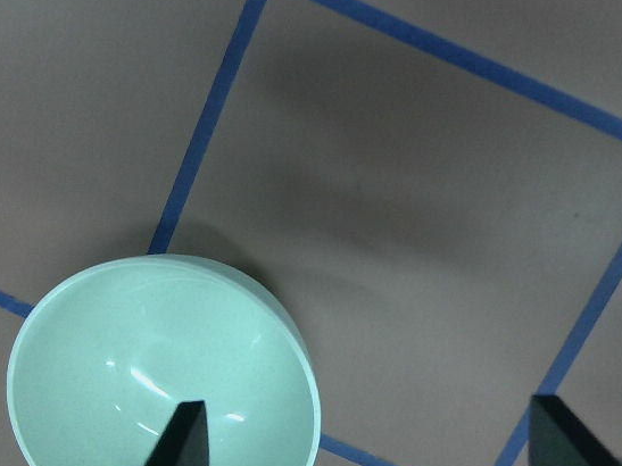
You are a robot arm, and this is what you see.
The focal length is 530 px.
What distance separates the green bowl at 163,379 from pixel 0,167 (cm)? Around 15.0 cm
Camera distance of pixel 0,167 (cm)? Around 29.9 cm
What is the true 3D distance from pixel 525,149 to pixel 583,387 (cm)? Around 13.8 cm
